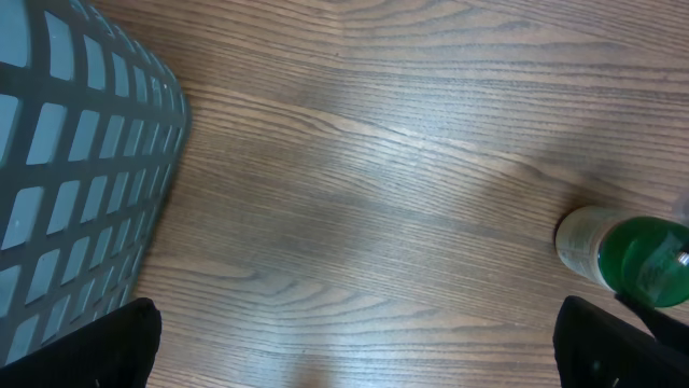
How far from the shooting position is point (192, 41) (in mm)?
314

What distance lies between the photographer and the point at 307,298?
345 mm

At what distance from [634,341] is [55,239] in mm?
219

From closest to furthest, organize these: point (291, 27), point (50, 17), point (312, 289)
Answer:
point (50, 17) < point (291, 27) < point (312, 289)

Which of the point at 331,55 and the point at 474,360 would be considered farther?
the point at 474,360

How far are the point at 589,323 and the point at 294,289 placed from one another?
0.291 metres

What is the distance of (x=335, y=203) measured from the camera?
333 millimetres

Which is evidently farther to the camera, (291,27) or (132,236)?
(291,27)

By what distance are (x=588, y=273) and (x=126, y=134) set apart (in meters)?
0.360

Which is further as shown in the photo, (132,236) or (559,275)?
(559,275)

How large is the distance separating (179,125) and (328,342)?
24.5 centimetres

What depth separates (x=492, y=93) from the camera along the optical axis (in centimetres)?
32.2

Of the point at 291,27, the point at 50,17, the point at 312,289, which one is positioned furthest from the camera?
the point at 312,289

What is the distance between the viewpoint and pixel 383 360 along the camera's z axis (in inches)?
13.94

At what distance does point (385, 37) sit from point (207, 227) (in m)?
0.244

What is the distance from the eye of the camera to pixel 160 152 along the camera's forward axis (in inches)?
9.93

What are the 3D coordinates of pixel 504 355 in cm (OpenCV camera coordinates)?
(16.2, 16.4, 35.5)

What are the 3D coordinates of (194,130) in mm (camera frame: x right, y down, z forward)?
(-140, -59, 324)

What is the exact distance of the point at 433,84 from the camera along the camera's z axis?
1.052 feet

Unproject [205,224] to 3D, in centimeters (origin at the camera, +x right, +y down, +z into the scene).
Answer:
(-13.5, 2.9, 33.5)

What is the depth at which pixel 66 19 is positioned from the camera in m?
0.140

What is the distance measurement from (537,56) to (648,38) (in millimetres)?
103

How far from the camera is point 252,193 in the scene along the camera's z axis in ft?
1.087
